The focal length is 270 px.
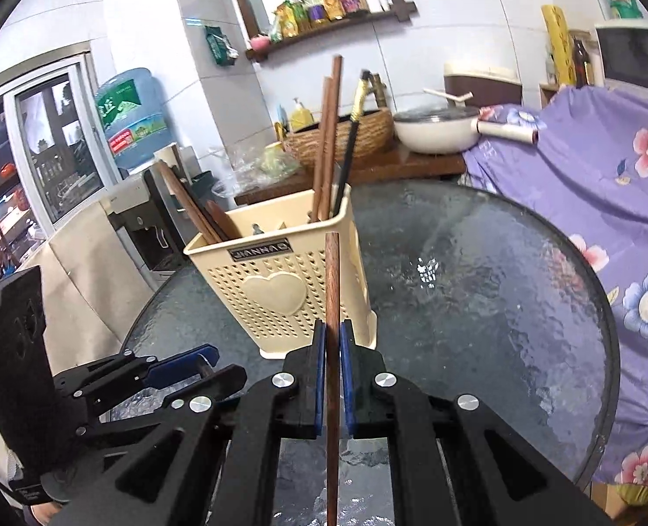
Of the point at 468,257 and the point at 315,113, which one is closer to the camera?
the point at 468,257

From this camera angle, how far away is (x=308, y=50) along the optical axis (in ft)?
2.986

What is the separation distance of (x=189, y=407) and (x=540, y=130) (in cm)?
81.0

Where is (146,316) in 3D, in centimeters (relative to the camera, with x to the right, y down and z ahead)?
(-35.7, 10.9, 44.6)

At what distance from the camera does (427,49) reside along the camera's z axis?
2.542 feet

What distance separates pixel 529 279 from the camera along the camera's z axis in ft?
0.852

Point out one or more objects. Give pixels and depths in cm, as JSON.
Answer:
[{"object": "single brown chopstick", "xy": [332, 281], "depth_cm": 12.6}]

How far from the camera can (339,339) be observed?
117mm

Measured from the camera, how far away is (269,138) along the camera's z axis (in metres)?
1.157

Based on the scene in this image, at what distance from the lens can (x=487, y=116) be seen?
587 millimetres

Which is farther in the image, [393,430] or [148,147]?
[148,147]

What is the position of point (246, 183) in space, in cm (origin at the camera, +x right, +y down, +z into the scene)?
(-29.0, -29.6, 94.2)

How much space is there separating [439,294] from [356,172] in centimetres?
54.8

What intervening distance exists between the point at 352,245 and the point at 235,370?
4.78 inches

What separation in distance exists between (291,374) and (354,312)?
0.149 meters

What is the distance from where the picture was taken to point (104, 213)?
837 millimetres

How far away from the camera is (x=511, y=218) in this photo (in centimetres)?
36.5

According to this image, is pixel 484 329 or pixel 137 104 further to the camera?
pixel 137 104
